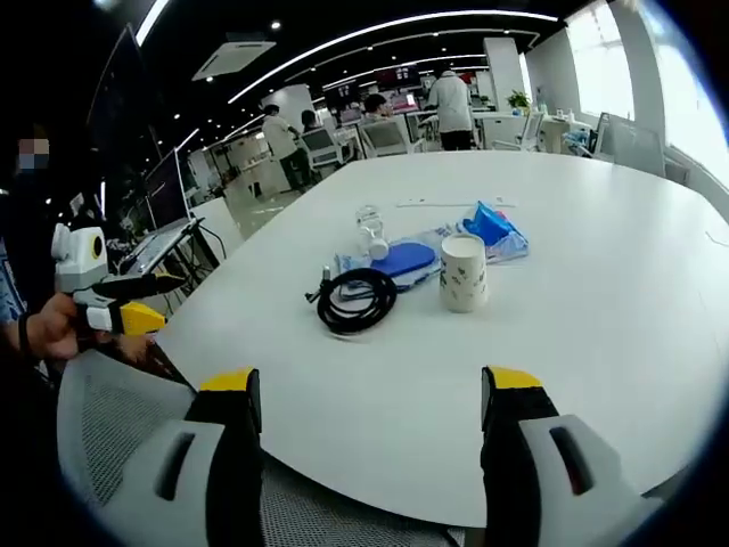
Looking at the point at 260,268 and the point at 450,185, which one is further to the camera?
the point at 450,185

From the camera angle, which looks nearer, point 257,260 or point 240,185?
point 257,260

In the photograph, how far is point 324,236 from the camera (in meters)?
0.549

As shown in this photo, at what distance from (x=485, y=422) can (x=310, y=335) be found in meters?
0.273

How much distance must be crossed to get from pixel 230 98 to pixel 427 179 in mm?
5663

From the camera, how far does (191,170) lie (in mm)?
4157

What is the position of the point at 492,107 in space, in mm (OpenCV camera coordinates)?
(2629, -3435, 3757)

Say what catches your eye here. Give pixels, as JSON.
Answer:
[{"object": "black coiled cable", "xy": [357, 301]}]

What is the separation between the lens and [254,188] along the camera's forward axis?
14.994ft

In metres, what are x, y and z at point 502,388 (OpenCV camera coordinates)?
(0.060, 0.053, 0.086)

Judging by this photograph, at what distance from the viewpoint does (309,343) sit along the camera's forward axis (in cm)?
30.7

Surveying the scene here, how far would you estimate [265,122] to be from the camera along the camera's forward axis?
288.9 cm

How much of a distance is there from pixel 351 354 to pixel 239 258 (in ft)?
1.569

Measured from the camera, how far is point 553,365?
18.6cm

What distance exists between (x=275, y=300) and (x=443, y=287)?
0.285 m

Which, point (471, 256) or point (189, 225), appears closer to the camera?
point (471, 256)

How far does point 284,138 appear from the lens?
305.2cm

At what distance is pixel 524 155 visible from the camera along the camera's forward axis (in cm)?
75.5
